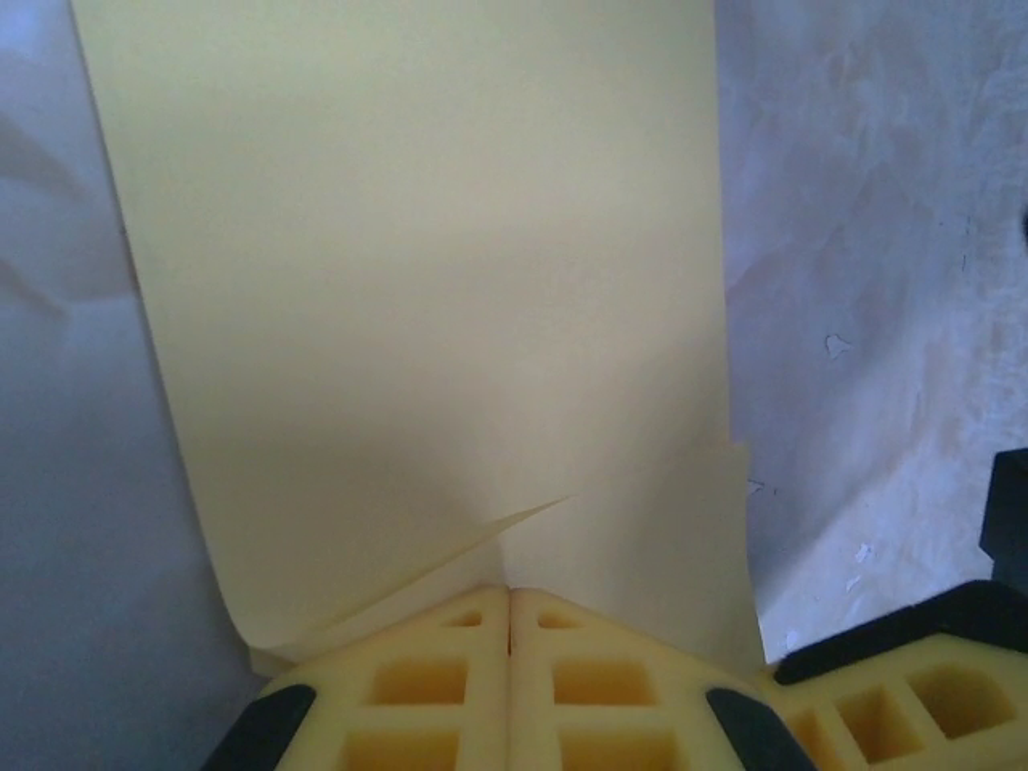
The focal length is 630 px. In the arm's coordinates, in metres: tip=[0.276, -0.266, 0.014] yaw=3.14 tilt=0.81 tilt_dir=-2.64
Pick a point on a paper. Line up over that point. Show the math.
Paper: at (423, 225)
Going straight down, the gripper lands at: (498, 616)
Offset right in the picture ≈ -0.014 m
Offset up in the picture ≈ 0.057 m
Picture right, in the arm's axes = (cos(yaw), sin(yaw)) = (cos(3.14), sin(3.14)) = (-1.000, 0.002)
Picture up, in the arm's axes = (-sin(yaw), cos(yaw)) = (-0.002, -1.000)
Move = offset right * picture right + offset up * picture up = -0.014 * (-1.000, 0.002) + 0.057 * (-0.002, -1.000) = (0.014, -0.057) m
Target = tip + move = (0.276, -0.266) + (0.014, -0.057) = (0.290, -0.323) m
Distance to move = sqrt(0.014^2 + (-0.057)^2) = 0.059 m
Lined up already (within 0.02 m)? 0.059 >= 0.02, so no
